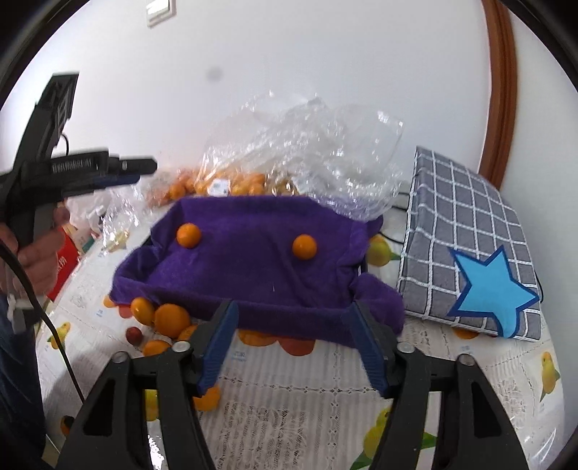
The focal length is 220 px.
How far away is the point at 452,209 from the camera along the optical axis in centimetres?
28.7

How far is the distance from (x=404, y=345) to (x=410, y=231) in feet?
0.82

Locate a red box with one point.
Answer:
(66,264)

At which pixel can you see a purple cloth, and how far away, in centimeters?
[259,268], 28.9 centimeters

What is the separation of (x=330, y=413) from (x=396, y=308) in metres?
0.12

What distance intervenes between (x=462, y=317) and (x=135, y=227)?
58.6 centimetres

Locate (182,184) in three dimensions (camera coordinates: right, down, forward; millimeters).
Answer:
(-263, -145, 469)

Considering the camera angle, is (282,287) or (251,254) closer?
(282,287)

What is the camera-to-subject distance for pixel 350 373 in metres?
0.18

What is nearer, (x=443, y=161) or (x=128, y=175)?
(x=128, y=175)

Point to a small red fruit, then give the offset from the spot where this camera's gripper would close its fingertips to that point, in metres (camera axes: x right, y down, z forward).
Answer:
[133, 334], offset (-0.195, 0.071, 0.074)

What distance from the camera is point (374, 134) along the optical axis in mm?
272

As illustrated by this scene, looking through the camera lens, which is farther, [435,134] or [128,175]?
[435,134]

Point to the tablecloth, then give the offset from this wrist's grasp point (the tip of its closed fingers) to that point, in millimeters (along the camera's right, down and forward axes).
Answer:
(306,416), offset (11, 115, 26)

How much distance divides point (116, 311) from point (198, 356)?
29.2cm

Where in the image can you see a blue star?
[492,289]

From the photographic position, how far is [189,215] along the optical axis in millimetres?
383

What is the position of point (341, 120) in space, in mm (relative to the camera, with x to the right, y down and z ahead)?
(62, -161, 249)

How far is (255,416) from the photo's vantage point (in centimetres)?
15.6

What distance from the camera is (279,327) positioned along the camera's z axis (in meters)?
0.21

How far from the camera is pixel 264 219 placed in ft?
1.20

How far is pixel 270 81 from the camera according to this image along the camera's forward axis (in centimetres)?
38.3
